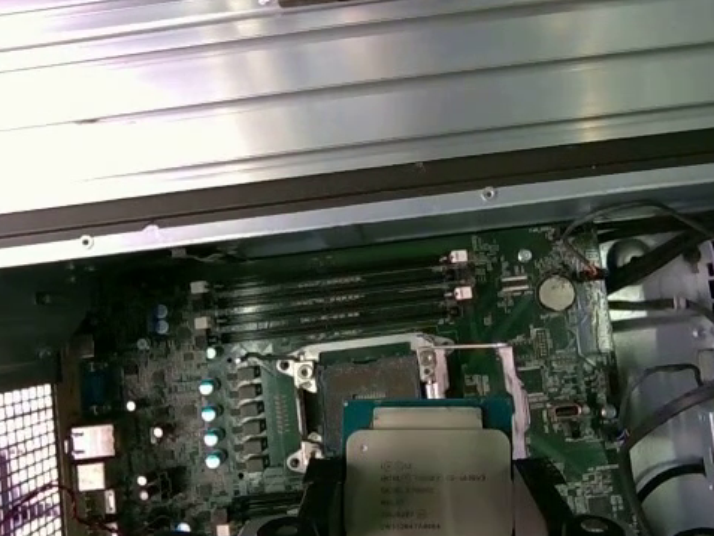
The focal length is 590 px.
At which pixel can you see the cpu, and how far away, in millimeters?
(429, 505), 149 millimeters

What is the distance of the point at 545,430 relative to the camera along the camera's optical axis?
333 millimetres

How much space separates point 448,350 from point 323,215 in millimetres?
167

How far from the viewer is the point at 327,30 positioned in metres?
0.377

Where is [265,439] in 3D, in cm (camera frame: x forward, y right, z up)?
(34.4, -5.2, -9.8)

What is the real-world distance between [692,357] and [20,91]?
0.453 metres

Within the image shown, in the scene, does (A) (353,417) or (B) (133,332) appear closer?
(A) (353,417)

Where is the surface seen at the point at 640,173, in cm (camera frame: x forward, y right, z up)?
(19.2, 9.5, 3.2)

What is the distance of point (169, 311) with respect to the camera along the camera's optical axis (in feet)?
1.158

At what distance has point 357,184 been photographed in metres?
0.199

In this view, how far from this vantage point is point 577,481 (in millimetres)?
330

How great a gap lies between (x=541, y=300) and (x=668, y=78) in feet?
0.543

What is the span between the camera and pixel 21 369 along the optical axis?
29.2cm

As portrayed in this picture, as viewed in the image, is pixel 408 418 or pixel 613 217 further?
pixel 613 217

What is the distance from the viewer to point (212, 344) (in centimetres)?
34.7

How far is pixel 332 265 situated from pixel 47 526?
19.7 centimetres

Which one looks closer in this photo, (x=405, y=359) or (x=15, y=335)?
(x=15, y=335)

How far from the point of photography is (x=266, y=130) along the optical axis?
0.376 metres
